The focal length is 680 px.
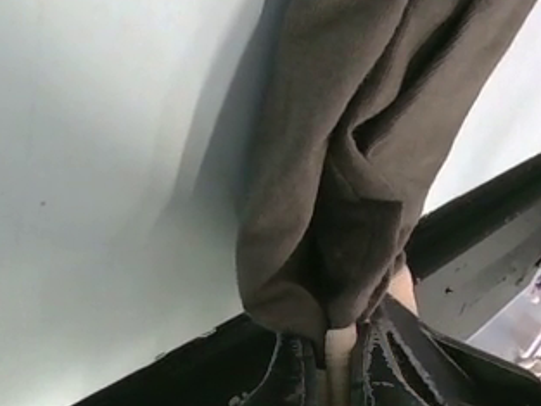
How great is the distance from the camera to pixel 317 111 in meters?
0.126

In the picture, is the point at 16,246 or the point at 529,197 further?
the point at 529,197

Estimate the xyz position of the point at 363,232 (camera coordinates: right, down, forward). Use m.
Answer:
(0.019, 0.006, 0.138)

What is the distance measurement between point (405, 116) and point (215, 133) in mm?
49

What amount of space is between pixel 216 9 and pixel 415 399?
0.068 m

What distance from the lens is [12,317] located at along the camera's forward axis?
11.5cm

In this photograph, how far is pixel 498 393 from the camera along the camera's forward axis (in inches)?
6.75

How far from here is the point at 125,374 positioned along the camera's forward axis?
0.152 m

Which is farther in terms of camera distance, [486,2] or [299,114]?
[486,2]

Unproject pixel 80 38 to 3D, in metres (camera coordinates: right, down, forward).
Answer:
(-0.025, -0.022, 0.095)

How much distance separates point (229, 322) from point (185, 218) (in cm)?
4.9

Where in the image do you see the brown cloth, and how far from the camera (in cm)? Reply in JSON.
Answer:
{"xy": [410, 61], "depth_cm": 14.6}

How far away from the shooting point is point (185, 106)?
0.386 ft

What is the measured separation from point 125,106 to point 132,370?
0.234 feet

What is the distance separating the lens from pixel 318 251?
142 millimetres

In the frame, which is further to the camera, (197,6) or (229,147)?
(229,147)

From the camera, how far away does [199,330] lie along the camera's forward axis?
16.7cm

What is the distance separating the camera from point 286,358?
114 mm
